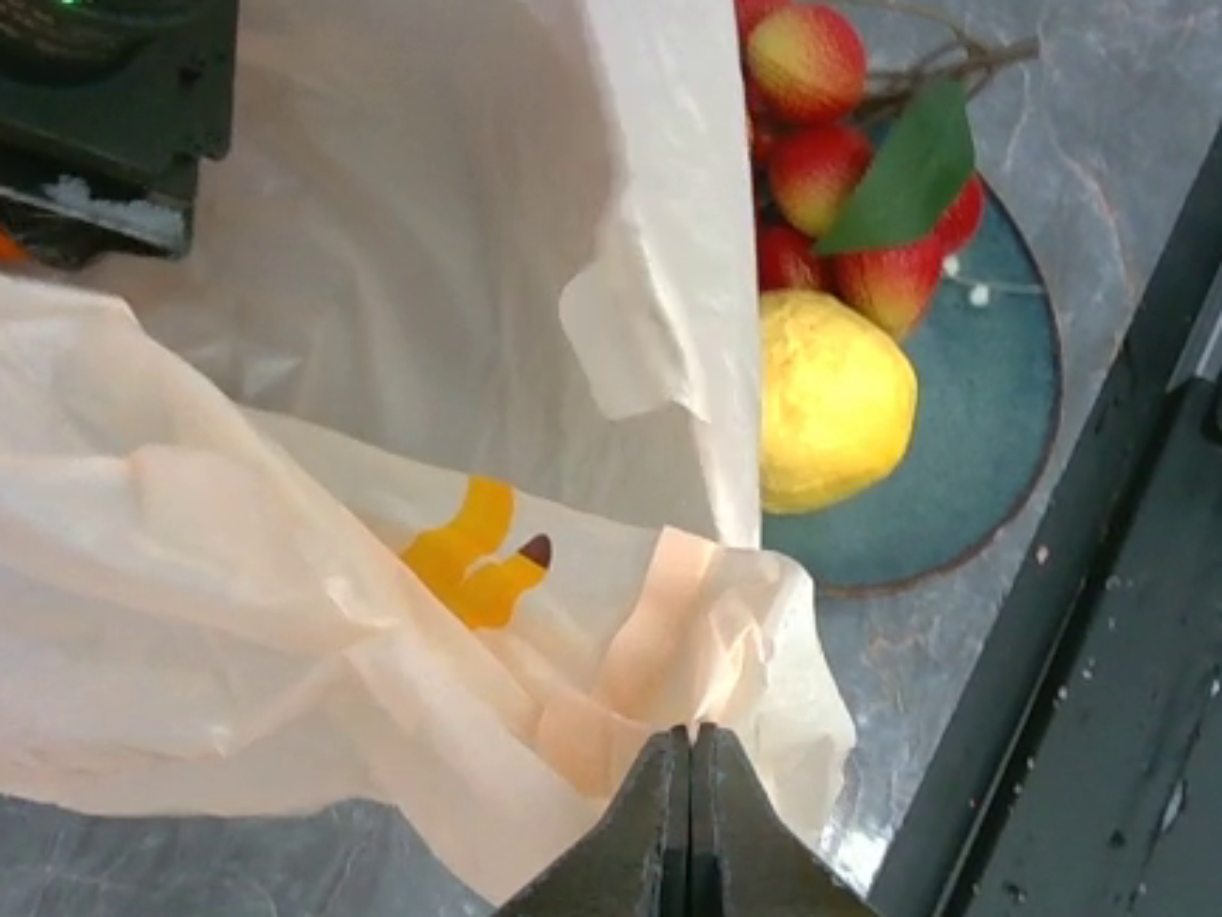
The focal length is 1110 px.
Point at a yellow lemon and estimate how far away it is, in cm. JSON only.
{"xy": [842, 393], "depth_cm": 34.0}
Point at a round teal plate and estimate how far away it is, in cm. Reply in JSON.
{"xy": [986, 359], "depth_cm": 43.9}
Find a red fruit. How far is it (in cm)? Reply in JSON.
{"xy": [805, 49], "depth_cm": 35.1}
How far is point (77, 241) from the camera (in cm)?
26.5
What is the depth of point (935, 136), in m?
0.37
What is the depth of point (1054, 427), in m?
0.43
